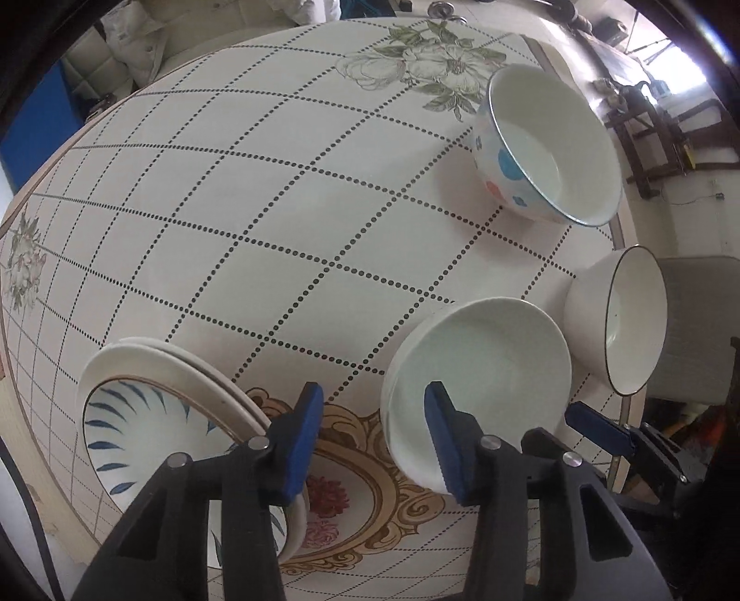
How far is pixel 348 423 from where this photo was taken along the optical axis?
0.591 feet

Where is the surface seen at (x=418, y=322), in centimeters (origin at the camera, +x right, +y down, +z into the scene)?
(2.9, 0.5, 17.9)

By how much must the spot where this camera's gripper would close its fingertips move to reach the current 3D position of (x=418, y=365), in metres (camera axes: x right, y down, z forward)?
(0.029, -0.003, 0.040)

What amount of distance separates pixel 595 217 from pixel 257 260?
21.6 centimetres

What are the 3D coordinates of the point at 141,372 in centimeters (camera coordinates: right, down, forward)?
(-13.2, 3.4, 12.0)

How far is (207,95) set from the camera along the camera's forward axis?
146mm

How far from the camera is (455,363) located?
17.5 centimetres

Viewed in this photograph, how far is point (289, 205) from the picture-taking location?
164 millimetres

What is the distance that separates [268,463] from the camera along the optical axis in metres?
0.072

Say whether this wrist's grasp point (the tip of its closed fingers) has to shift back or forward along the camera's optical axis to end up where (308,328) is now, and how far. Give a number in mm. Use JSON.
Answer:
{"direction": "forward", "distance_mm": 42}

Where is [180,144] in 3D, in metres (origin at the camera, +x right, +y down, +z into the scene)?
(-0.146, -0.129, 0.149)

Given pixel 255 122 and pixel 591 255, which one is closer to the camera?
pixel 255 122

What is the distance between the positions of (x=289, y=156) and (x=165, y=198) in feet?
0.322

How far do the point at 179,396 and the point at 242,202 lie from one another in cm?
12.5

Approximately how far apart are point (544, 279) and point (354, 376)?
0.157m

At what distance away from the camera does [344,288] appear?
172 mm

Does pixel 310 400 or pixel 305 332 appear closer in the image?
pixel 310 400

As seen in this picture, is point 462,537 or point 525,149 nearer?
point 525,149

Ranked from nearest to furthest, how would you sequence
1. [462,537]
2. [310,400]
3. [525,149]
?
[310,400]
[525,149]
[462,537]

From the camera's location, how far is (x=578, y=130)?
0.132m

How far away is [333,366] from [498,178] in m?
0.152

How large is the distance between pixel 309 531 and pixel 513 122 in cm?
38.5

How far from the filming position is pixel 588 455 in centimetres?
21.2

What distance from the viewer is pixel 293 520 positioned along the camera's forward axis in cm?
13.6

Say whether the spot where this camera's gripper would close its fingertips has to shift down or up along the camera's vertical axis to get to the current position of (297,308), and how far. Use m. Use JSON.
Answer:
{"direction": "up", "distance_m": 0.038}

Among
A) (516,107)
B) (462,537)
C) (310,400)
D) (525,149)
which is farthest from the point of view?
(462,537)

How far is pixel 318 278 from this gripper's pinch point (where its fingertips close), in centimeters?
7.6
